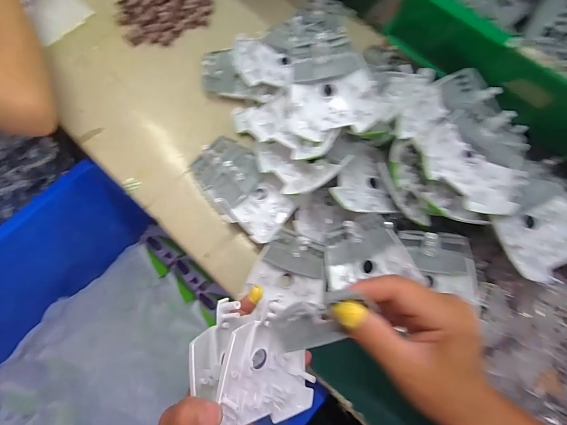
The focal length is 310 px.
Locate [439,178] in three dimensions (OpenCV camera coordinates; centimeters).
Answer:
(14.9, -3.3, 29.8)

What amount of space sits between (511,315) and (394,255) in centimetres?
13.3

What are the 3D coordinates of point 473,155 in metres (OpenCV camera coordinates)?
(0.196, -0.059, 0.321)

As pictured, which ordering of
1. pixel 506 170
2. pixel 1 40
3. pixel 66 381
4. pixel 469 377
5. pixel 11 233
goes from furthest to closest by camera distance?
pixel 66 381 > pixel 11 233 > pixel 1 40 > pixel 506 170 > pixel 469 377

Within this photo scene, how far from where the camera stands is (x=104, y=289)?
671 mm

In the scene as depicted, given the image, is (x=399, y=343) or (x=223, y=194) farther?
(x=223, y=194)

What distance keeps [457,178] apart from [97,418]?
0.769 metres

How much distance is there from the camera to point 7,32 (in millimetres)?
372

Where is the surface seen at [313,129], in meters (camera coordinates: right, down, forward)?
(0.034, -0.092, 0.346)

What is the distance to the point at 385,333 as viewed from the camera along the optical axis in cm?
20.6

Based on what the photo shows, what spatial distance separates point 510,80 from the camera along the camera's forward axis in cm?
31.6

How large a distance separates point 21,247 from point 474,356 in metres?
0.606

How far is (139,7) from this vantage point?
472mm

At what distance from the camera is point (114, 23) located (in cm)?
48.3

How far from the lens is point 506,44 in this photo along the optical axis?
0.951ft

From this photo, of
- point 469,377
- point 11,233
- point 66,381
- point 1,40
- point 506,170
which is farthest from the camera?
point 66,381

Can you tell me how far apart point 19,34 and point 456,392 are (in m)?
0.573

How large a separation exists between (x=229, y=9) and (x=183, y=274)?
0.516 metres

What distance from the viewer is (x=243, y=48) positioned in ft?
1.378

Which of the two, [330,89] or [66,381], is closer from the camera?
[330,89]

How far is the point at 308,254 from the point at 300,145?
129mm

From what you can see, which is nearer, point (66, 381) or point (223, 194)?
point (223, 194)

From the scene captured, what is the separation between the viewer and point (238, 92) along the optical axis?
458mm
